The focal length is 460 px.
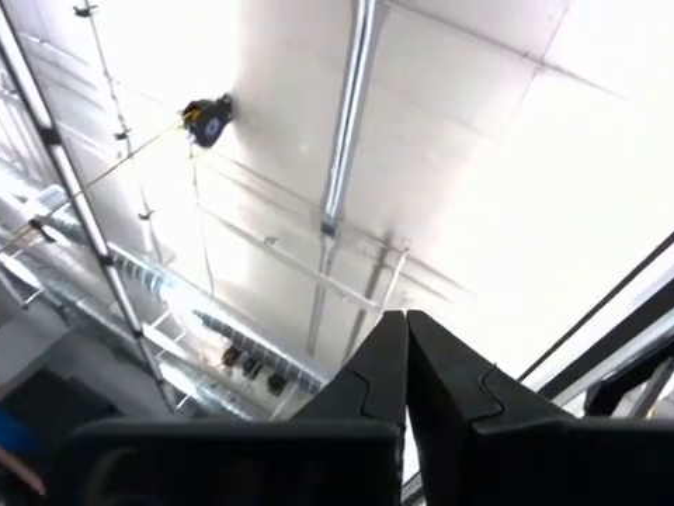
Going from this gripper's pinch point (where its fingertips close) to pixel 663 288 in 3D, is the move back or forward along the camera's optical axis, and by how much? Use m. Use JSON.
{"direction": "forward", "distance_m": 0.945}

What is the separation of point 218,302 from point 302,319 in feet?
2.041

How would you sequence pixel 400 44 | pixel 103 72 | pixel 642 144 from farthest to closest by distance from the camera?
1. pixel 103 72
2. pixel 400 44
3. pixel 642 144

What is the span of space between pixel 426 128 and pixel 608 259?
768 mm

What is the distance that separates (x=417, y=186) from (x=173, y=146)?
140.0 cm

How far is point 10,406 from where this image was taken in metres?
3.243

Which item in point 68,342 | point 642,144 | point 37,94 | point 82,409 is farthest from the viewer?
point 68,342

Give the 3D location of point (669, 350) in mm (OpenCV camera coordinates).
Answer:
(582, 171, 748)

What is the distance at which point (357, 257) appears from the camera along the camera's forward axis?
2166 mm

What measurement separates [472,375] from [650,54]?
4.561 ft

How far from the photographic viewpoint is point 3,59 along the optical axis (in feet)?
6.827

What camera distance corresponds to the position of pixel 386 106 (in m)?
1.629

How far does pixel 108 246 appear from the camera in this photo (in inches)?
109.41

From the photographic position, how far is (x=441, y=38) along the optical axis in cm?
138.5

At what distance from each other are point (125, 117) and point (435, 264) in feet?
6.100

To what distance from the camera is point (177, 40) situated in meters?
2.026

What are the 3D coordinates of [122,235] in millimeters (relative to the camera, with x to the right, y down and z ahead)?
(-1471, -120, 3233)

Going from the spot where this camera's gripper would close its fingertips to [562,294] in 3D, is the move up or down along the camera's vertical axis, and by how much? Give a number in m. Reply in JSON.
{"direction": "down", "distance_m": 0.136}

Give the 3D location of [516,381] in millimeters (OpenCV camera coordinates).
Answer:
(28, 20, 68)

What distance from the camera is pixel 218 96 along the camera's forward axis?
6.839 ft

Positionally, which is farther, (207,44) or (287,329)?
(287,329)

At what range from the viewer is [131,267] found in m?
3.055

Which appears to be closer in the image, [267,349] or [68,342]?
[267,349]

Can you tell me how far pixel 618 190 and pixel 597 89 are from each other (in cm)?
31.8

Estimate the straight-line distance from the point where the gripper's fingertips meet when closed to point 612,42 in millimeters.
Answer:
1368

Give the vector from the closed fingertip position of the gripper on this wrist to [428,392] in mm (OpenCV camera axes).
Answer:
(-2, 4, -30)

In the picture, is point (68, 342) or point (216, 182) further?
point (68, 342)
